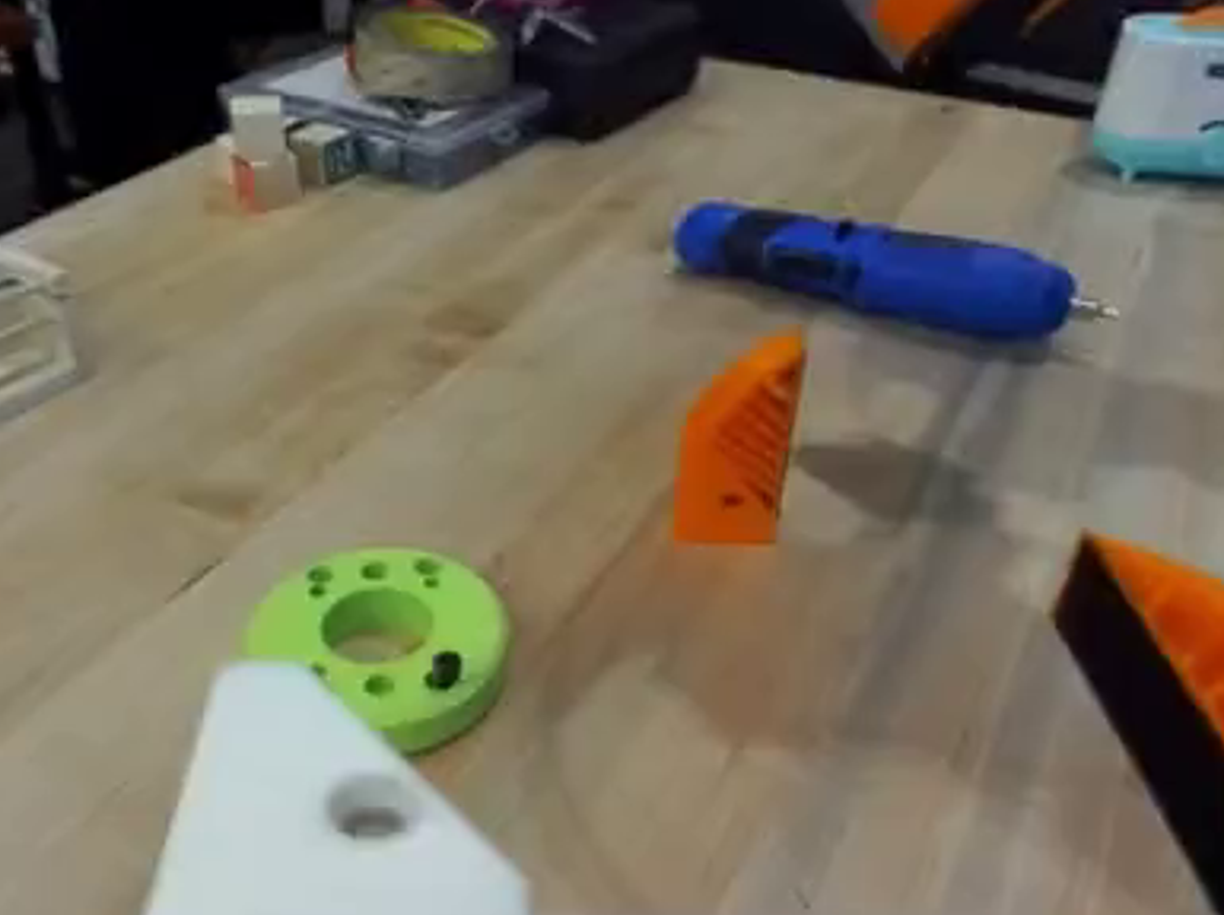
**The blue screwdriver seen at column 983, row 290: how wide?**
4.1cm

